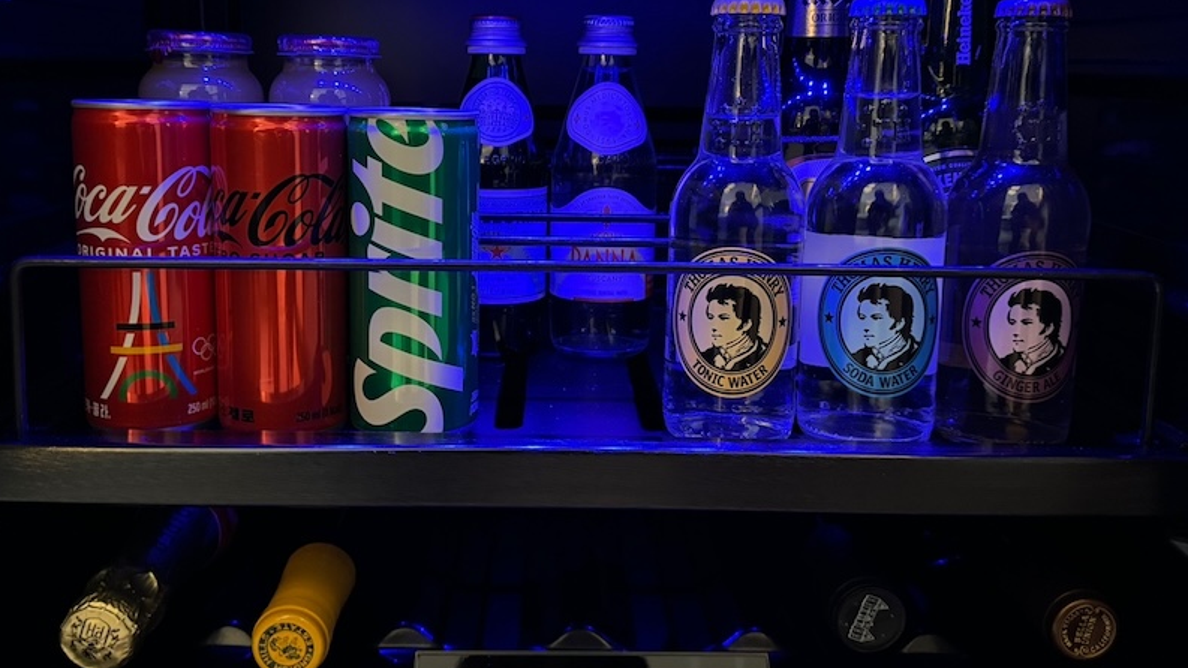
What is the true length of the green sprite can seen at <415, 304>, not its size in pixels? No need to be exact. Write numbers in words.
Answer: One hundred twenty-eight millimetres
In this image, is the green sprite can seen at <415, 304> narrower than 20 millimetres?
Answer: Nope
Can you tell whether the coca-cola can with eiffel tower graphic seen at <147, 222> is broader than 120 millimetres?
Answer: Nope
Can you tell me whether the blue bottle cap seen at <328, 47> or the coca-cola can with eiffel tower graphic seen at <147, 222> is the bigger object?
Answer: The coca-cola can with eiffel tower graphic
